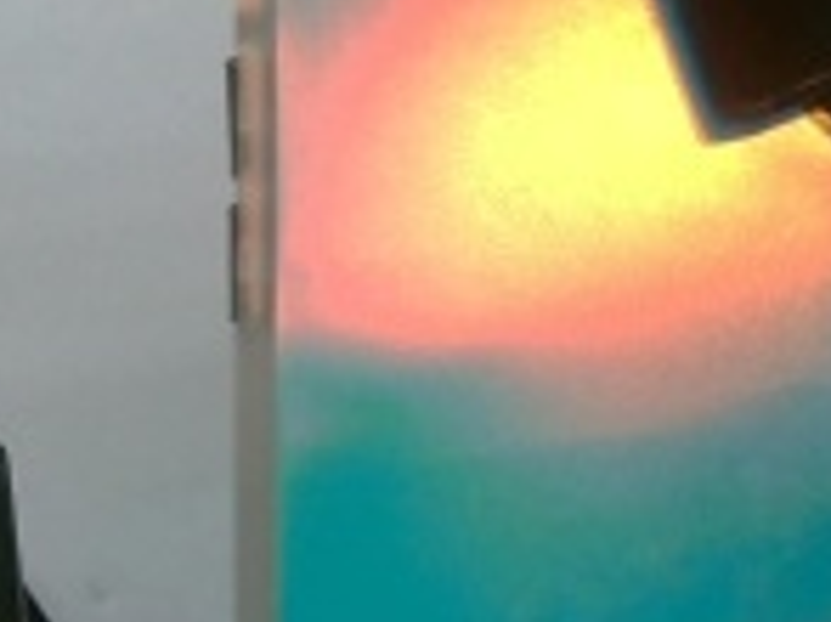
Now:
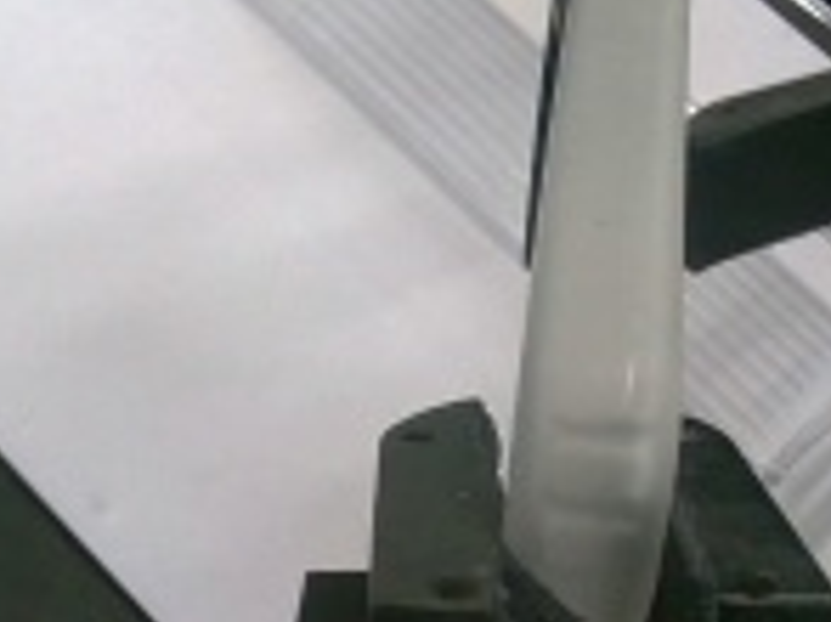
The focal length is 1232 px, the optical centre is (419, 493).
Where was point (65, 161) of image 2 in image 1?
[151, 248]
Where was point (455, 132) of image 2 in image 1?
hidden
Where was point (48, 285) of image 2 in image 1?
[99, 361]
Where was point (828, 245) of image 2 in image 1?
out of view
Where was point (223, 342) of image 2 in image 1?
hidden
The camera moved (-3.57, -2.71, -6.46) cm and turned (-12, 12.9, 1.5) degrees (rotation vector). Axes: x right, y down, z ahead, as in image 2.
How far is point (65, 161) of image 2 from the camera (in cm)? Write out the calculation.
In image 1: (151, 248)
Lens distortion: small
Corrected for the turn = (151, 248) rotated by (12, -12.9, -1.5) degrees = (-204, -59)
Parallax in x = -204 - 65 = -269 px
Pixels from centre = -204 - 419 = -623 px
Depth = (focal length * move right - pixels from centre * move ahead) / parallax = (1232 * (-3.57) - (-623) * (-6.46)) / (-269) = (-4398.24 - 4024.58) / (-269) = -8422.82 / (-269) = 31.3 cm
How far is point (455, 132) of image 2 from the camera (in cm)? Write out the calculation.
In image 1: hidden, so can't triangulate
Estimated depth ~ 38.0 cm
